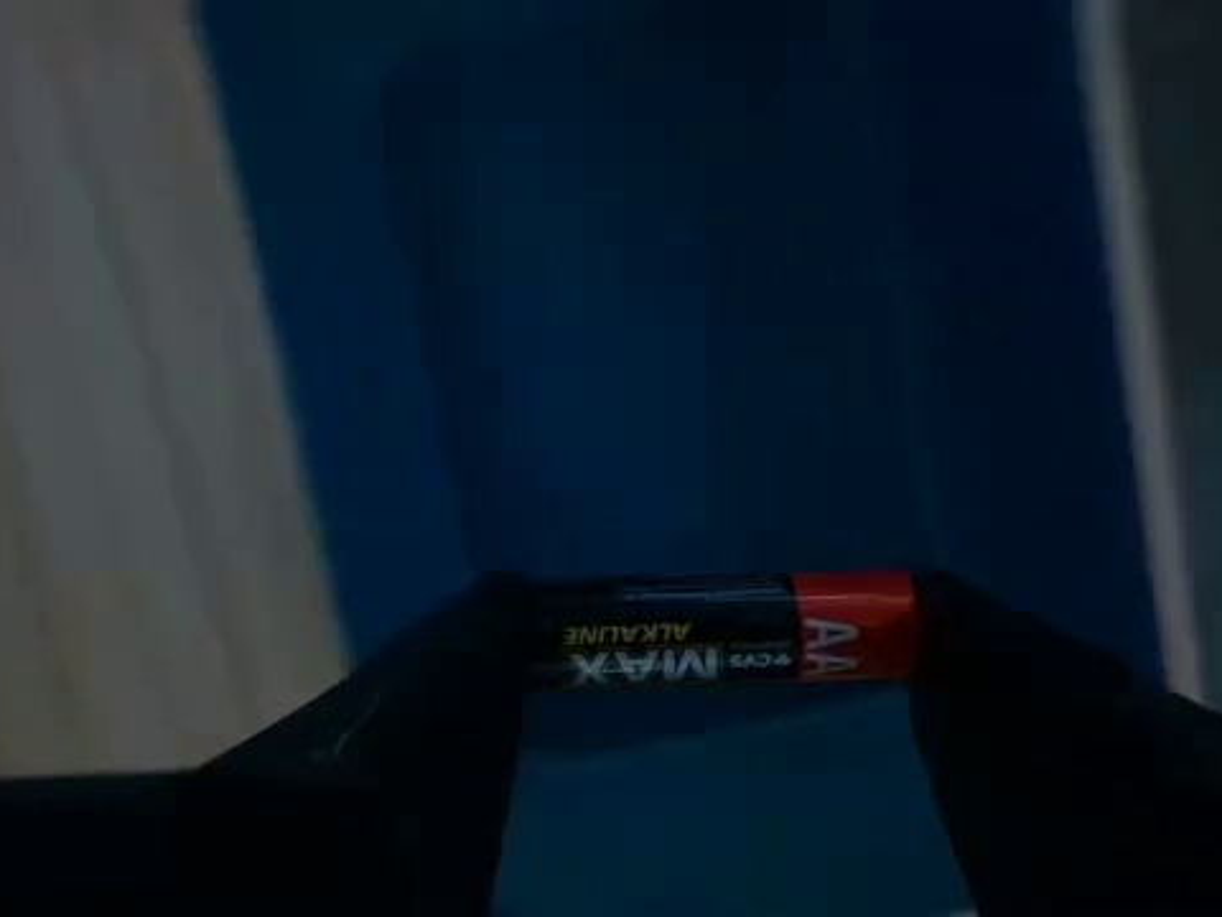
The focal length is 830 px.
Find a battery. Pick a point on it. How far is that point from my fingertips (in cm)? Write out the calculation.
Where the fingertips would meet: at (712, 603), depth ≈ 10.9 cm
Battery: at (739, 632), depth ≈ 9.5 cm
Forward = object depth - fingertip depth = 9.5 - 10.9 = -1.4 cm
Right of the fingertips ≈ 0.2 cm
Down from the fingertips ≈ 0.1 cm
Total distance = √(forward² + right² + down²) = √((-1.4)² + 0.2² + 0.1²) = 1.4 cm
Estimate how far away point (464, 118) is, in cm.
17.6
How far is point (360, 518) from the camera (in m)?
0.183
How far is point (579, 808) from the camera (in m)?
0.190
